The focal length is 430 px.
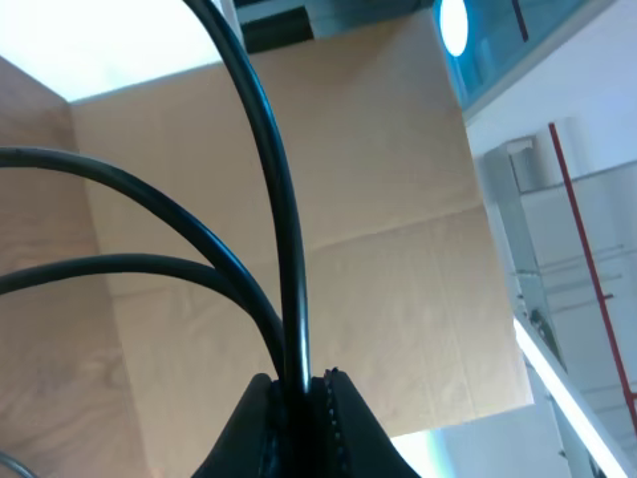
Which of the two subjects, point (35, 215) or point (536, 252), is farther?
point (536, 252)

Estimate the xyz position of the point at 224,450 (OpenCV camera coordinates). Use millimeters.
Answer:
(-14, 31, 61)

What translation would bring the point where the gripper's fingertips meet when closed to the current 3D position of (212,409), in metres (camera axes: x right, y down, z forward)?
(-0.206, 0.308, 0.755)

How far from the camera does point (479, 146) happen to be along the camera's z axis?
10.468 feet

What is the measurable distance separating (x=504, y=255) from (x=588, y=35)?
237.0cm

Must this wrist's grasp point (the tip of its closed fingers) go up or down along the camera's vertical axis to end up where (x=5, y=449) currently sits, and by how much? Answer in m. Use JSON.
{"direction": "down", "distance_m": 0.216}

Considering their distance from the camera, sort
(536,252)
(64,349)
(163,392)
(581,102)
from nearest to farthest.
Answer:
(64,349) → (163,392) → (581,102) → (536,252)

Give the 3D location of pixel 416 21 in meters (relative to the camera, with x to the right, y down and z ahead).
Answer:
(0.198, -0.443, 0.888)

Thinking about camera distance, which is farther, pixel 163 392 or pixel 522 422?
pixel 522 422

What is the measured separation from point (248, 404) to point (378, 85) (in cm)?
88.3

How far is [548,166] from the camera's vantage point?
3191mm

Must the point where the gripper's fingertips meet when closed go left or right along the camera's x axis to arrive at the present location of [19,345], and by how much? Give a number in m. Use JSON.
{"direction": "left", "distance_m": 0.395}

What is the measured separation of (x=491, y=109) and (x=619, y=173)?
1549 mm

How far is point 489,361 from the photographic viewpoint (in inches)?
34.41

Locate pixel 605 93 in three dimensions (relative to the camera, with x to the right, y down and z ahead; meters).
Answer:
(1.424, -0.722, 2.203)

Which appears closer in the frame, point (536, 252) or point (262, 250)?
point (262, 250)

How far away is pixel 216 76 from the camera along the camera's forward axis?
86.9 centimetres

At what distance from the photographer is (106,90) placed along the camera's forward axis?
86.3 cm

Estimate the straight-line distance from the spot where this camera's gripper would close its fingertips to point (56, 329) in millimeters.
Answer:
685

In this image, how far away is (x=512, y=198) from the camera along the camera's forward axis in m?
3.31

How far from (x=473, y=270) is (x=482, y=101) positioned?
1.36m

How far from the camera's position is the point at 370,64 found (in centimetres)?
88.0

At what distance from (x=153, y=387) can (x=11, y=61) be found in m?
0.64

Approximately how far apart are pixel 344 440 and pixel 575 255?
3.55 m

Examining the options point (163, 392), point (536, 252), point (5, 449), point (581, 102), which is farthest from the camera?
point (536, 252)

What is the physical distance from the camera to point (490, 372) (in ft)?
2.87

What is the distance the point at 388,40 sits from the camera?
88.3 cm
